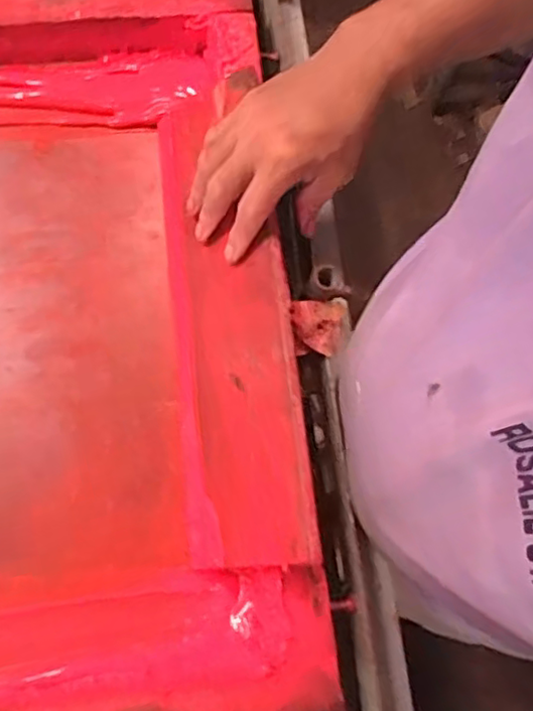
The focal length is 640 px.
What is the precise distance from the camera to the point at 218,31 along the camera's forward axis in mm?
583

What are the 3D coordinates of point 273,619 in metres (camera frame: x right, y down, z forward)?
(0.004, 0.188, 0.474)

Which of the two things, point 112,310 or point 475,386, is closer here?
point 475,386

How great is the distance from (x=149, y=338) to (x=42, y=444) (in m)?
0.121

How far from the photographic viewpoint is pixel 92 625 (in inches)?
19.22

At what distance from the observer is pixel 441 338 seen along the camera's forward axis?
37.7 centimetres

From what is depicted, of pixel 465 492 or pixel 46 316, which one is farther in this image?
pixel 46 316

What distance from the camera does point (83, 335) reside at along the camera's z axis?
1.762 feet

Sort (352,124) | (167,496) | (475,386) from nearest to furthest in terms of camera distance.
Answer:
1. (475,386)
2. (352,124)
3. (167,496)

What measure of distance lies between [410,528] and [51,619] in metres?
0.276

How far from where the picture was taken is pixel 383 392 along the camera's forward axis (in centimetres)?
42.9

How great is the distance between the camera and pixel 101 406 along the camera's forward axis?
527mm

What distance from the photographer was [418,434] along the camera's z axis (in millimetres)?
387

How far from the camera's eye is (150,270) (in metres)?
0.551

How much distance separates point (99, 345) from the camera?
535 millimetres

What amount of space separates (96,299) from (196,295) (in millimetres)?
89

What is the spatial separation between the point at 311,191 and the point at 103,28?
10.76 inches

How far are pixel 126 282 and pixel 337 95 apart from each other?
233 mm

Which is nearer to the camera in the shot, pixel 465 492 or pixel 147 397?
pixel 465 492

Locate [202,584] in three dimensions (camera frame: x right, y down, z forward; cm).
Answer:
(-5.0, 17.4, 50.1)

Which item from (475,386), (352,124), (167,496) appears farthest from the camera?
(167,496)

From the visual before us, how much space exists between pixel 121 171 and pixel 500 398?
0.408 metres

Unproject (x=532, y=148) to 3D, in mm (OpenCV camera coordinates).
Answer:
(130, -102, 316)
